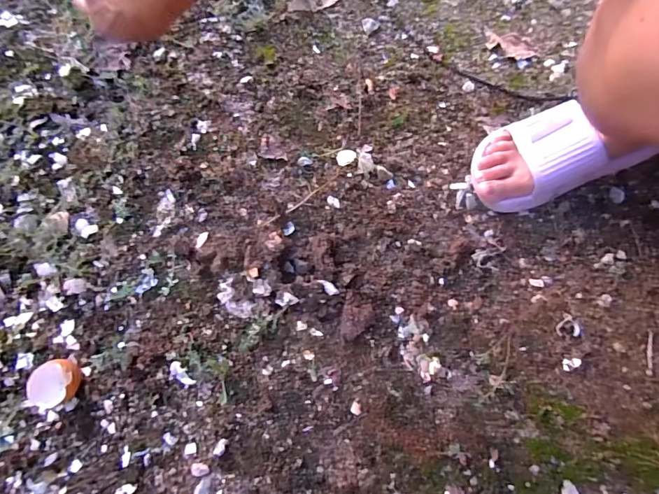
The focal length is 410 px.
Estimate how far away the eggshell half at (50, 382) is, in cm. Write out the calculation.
Edges: (26, 396), (81, 371)
True size: about 6.4 cm
Size in the image = sqrt((81 - 26)^2 + (396 - 371)^2) = 60 px
Depth = focal length * true size / size in the image = 410 * 6.4 / 60 = 43.7 cm
